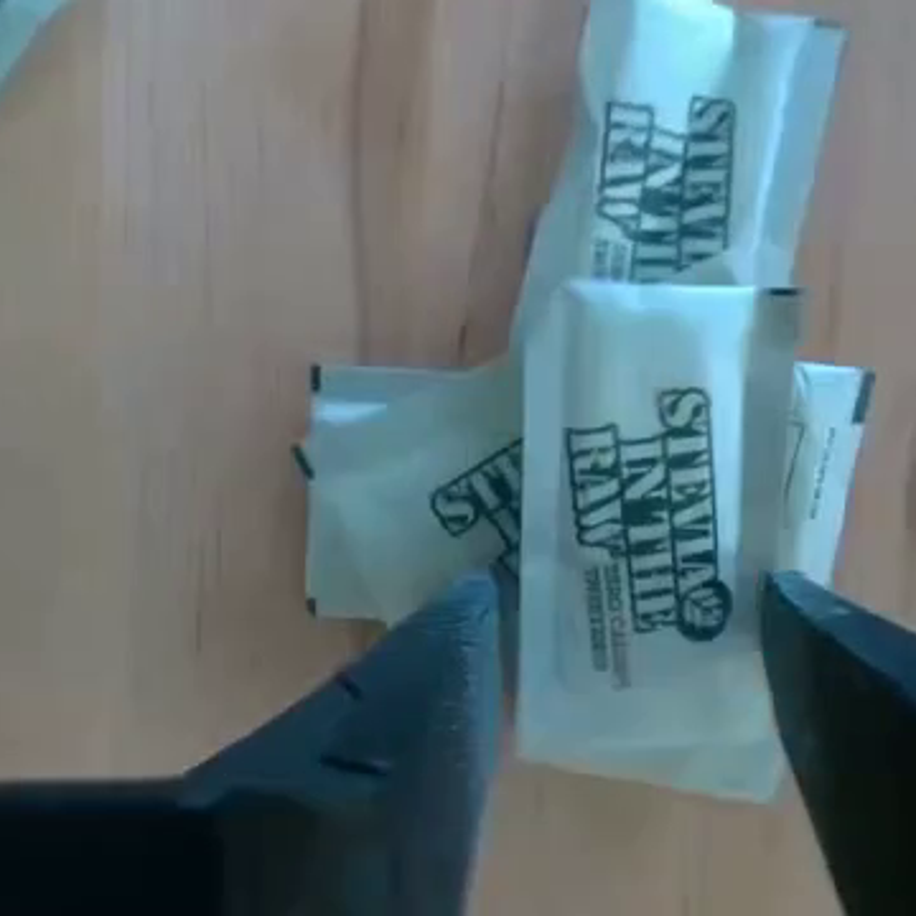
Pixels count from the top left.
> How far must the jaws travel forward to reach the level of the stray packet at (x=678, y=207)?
6 mm
